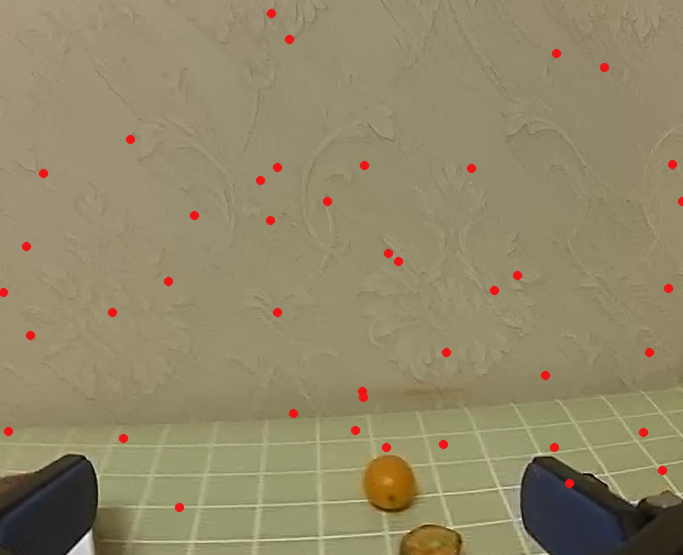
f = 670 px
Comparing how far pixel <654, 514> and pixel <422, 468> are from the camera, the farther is pixel <422, 468>.
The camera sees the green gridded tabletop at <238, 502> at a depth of 39.7 centimetres.
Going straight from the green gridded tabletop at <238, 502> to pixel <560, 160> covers 33.5 centimetres.
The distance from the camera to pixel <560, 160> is 48.2 centimetres.
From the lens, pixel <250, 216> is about 48.2 centimetres away.
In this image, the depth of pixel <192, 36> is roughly 44.4 centimetres.
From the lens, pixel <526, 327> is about 51.6 centimetres away.
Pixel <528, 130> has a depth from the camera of 47.5 centimetres.
